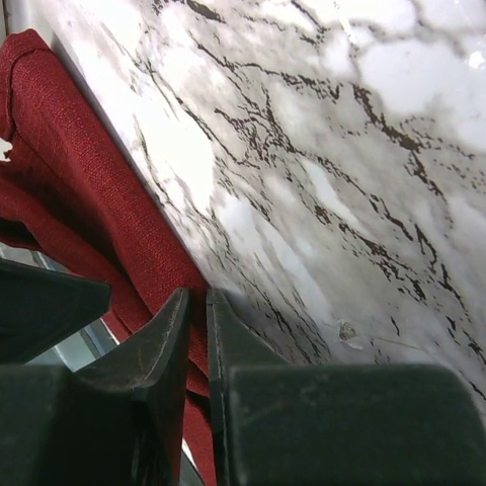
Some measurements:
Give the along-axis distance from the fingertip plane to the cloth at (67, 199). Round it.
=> 5 centimetres
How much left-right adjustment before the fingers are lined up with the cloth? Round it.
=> left: 6 centimetres
